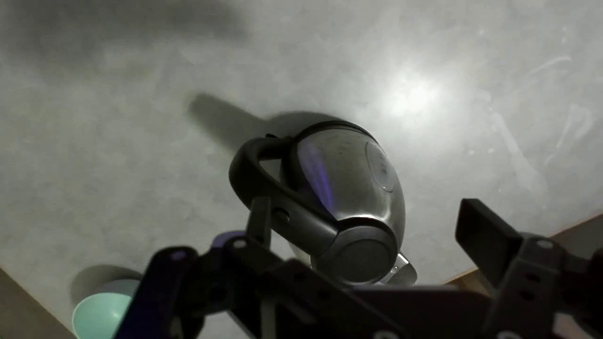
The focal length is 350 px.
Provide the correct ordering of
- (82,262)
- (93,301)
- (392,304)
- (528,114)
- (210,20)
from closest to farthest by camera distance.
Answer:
1. (392,304)
2. (210,20)
3. (528,114)
4. (93,301)
5. (82,262)

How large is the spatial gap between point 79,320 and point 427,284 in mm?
582

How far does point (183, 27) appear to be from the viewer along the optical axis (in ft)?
1.505

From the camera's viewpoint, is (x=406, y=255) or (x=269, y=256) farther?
(x=406, y=255)

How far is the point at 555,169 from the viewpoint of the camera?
0.528 metres

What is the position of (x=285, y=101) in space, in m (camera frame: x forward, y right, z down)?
(0.493, -0.026, -0.100)

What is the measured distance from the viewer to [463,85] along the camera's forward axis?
19.05 inches

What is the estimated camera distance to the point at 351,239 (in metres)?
0.311

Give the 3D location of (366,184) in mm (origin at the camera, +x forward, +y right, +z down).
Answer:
(344, 63, 14)

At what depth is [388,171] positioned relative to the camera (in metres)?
0.383

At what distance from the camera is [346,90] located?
0.487 m

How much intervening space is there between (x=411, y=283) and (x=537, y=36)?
0.371 meters

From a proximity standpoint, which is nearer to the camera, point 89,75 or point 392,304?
point 392,304

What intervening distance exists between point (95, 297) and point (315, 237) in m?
0.439

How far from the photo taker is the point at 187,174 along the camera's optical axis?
0.535 meters

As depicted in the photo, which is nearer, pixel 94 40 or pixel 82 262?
pixel 94 40

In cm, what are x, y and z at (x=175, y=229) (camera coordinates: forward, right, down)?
(57.0, -21.1, 9.6)

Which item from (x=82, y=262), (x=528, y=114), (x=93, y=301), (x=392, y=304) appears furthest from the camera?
(x=82, y=262)

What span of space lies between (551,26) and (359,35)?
25.1 centimetres

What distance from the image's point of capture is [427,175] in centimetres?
53.2

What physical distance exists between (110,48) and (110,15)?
1.64 inches

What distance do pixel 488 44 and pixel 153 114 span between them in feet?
1.558

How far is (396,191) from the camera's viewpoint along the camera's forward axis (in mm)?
369
